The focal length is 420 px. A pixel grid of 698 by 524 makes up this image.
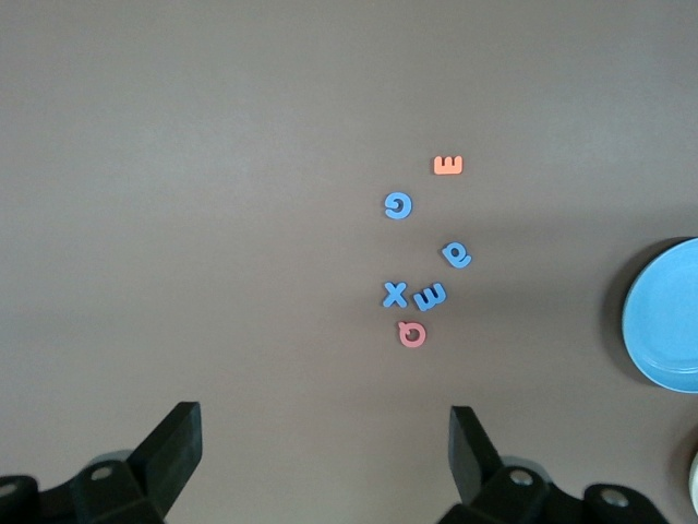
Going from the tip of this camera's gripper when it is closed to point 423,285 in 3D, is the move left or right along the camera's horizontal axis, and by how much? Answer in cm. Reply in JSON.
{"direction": "right", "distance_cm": 10.0}

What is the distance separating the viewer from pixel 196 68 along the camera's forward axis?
0.49 metres

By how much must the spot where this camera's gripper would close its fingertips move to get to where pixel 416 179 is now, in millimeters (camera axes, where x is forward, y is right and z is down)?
(345, 87, -167)

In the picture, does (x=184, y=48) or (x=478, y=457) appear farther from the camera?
(x=184, y=48)

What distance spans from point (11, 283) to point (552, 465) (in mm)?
757

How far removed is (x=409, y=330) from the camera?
53.5cm

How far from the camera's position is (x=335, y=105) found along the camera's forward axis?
49.5 centimetres

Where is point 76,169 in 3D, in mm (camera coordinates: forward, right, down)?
(513, -337, -118)

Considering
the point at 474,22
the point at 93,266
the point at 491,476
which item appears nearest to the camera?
the point at 491,476

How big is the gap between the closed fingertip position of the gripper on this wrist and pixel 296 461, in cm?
46.7

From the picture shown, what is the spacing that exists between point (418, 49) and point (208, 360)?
463mm

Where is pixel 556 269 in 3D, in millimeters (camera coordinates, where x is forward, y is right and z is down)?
(525, 255, 3)

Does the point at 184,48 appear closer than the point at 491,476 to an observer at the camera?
No

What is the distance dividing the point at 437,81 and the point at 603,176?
0.23 meters

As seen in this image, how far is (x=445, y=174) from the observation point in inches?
19.94

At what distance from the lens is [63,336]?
55.1 centimetres

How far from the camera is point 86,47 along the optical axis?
1.601ft

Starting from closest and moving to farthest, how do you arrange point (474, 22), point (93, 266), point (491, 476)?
point (491, 476) < point (474, 22) < point (93, 266)

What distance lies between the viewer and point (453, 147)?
50.2 centimetres

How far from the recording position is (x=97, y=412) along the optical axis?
1.869 feet

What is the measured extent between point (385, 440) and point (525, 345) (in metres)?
0.22

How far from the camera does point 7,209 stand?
0.52m

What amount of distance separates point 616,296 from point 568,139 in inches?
8.14

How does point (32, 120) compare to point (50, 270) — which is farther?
point (50, 270)

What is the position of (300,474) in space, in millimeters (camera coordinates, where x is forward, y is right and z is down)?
(582, -72, 287)

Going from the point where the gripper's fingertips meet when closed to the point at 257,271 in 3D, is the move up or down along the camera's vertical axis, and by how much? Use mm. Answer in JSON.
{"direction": "up", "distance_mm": 56}
